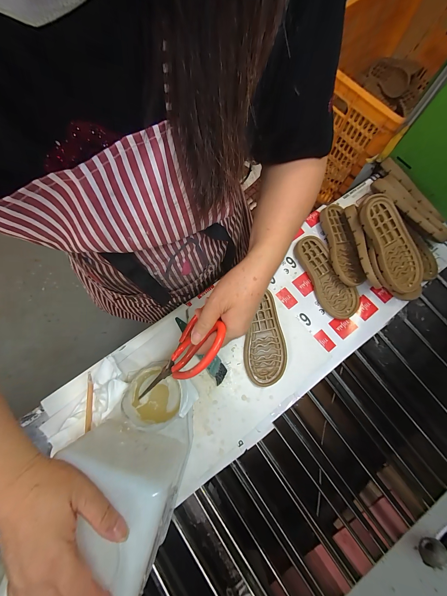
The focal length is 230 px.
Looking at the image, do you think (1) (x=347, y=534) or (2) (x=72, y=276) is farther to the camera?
(2) (x=72, y=276)

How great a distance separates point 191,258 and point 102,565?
34.9cm

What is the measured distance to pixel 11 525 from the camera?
0.190 m

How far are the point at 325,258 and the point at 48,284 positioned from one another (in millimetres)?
1527

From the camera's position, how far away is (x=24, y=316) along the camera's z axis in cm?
125.3

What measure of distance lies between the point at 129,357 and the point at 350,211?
1.655ft

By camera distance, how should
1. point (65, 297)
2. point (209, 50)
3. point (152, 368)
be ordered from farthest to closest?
point (65, 297) > point (152, 368) > point (209, 50)

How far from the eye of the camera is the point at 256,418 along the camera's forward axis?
391 mm

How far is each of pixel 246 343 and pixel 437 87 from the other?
56.3 centimetres

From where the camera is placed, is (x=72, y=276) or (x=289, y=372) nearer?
(x=289, y=372)

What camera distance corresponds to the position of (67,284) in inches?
52.80

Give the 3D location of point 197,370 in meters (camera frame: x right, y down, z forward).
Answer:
(-0.028, 0.077, 0.242)

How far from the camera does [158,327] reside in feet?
1.434

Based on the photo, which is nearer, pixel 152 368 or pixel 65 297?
pixel 152 368

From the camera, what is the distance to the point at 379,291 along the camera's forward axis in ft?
1.473

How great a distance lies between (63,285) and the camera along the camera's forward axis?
52.86 inches

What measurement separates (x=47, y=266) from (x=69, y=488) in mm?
1546

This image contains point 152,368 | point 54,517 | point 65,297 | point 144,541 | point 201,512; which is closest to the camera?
point 54,517

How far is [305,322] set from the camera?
439 millimetres

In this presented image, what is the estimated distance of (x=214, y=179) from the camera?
19.9 cm

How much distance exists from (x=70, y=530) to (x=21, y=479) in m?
0.062

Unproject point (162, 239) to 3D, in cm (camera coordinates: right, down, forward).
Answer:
(-6.6, -6.4, 24.8)

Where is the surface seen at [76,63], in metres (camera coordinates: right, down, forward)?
(-0.091, -0.145, 0.141)
